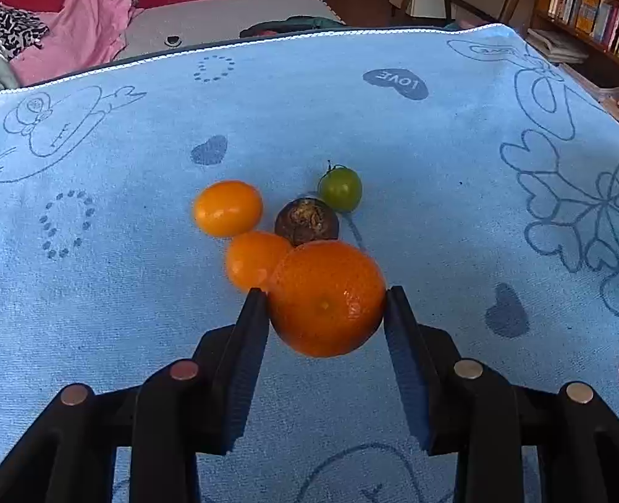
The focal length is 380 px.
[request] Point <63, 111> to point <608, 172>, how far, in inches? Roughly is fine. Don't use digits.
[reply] Twenty-three inches
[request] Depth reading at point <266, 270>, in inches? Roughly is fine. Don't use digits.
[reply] Eight inches
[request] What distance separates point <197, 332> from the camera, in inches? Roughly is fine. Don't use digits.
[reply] Eight inches
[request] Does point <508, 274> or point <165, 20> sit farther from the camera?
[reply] Point <165, 20>
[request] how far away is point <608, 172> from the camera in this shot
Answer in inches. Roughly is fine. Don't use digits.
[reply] Eleven inches
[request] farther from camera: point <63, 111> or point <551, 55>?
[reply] Point <551, 55>
